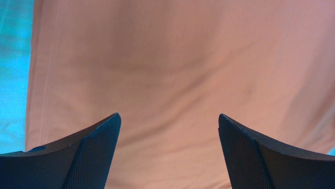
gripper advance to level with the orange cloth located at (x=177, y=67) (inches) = 3.4
